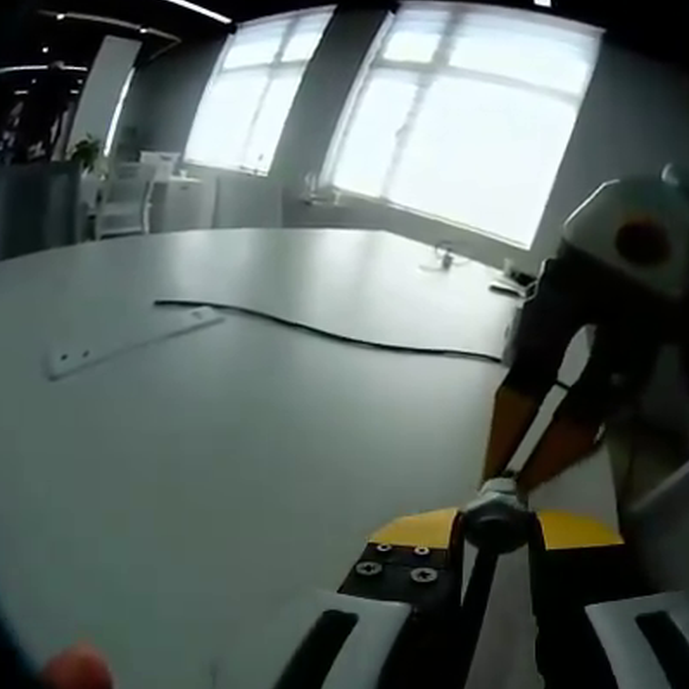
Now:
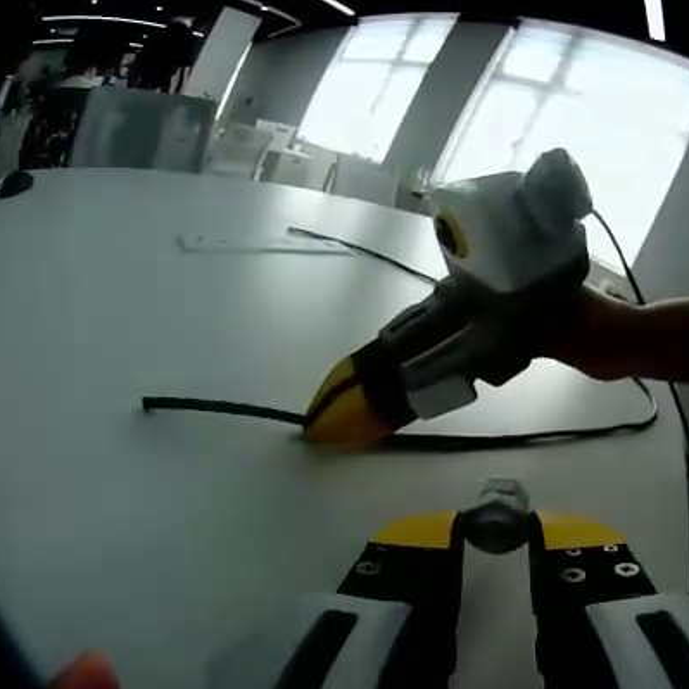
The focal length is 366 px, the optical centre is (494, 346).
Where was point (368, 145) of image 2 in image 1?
[253, 157]
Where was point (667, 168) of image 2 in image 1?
[559, 135]
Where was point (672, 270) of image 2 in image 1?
hidden
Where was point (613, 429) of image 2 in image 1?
hidden
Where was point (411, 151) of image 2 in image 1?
[296, 155]
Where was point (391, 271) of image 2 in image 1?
[273, 331]
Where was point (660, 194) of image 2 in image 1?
[555, 162]
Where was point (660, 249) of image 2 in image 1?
[559, 215]
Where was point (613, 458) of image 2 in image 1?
hidden
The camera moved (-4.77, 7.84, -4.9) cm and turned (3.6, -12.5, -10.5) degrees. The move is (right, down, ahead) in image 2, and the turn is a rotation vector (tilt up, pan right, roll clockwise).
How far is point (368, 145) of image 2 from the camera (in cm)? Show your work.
Same point in image 1: (253, 157)
Lens distortion: too large to triangulate
Estimated depth ≈ 331.0 cm
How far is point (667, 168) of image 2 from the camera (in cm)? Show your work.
Same point in image 1: (559, 135)
Lens distortion: too large to triangulate
Estimated depth ≈ 211.4 cm
